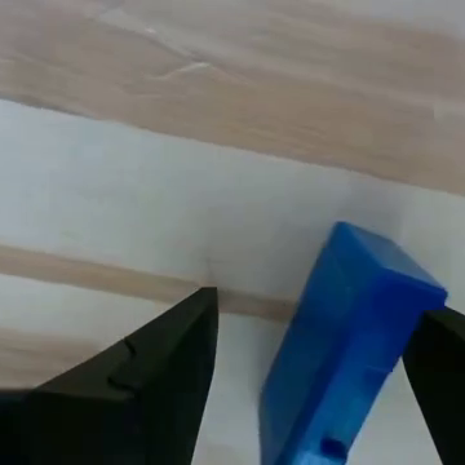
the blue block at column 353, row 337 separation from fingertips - 2.4 centimeters
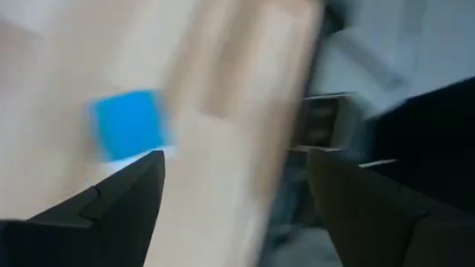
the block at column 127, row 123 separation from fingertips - 6.7 centimeters
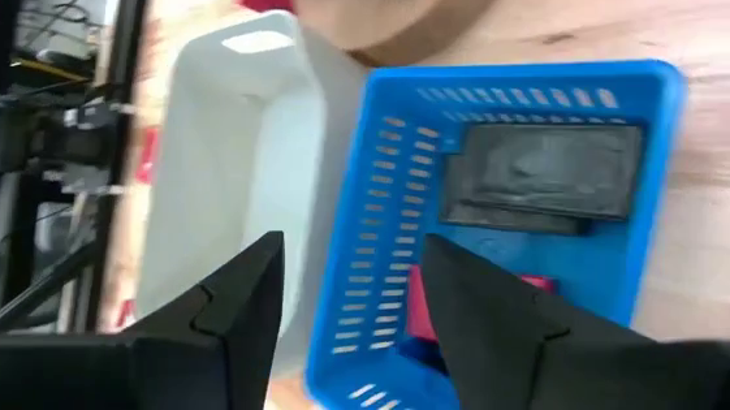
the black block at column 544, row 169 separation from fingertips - 9.5 centimeters
